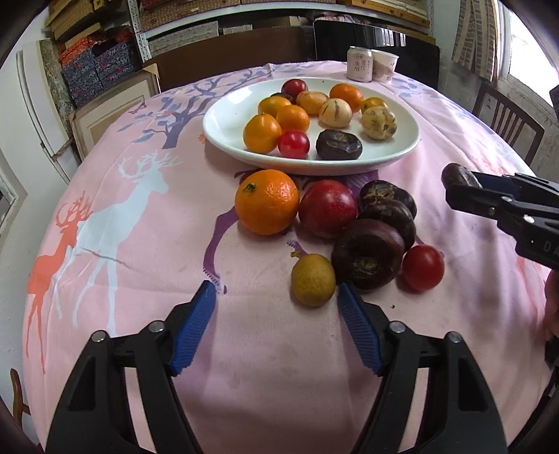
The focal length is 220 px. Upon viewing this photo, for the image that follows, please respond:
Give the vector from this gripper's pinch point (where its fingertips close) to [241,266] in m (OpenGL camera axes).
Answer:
(-0.023, 0.010, -0.011)

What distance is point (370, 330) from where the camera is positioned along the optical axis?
0.237ft

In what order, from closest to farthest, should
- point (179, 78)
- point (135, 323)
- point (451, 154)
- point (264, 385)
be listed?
point (264, 385) < point (135, 323) < point (451, 154) < point (179, 78)

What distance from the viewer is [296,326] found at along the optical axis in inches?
4.50

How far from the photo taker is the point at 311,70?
451mm

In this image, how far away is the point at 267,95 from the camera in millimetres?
287

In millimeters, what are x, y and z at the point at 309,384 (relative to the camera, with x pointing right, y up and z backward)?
(18, -82, -92)

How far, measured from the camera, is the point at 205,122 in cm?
20.6

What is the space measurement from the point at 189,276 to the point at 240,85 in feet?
1.47

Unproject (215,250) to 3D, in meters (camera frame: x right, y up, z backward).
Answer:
(-0.044, -0.015, -0.151)

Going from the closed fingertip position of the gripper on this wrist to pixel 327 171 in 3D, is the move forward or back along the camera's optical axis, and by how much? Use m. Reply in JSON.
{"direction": "forward", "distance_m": 0.023}

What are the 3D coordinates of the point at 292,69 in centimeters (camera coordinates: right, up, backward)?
(4.3, 43.3, -46.1)

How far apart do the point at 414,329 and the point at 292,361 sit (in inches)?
3.02

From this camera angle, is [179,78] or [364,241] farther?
[179,78]

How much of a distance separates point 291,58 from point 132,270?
4.155 feet

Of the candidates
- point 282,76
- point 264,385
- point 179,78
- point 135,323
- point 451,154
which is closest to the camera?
point 264,385

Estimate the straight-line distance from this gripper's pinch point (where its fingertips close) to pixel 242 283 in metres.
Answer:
0.02

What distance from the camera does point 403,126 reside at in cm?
20.3

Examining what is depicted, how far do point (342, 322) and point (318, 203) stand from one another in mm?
73

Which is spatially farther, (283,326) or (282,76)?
(282,76)

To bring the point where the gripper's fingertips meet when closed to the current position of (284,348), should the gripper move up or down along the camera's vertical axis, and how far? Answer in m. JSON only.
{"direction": "down", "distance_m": 0.031}

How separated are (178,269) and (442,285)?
0.621 feet

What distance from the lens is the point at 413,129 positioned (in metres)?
0.18

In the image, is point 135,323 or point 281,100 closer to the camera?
point 135,323

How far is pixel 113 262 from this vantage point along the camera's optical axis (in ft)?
0.47

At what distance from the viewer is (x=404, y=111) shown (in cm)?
21.1

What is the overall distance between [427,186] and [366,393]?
0.19 metres
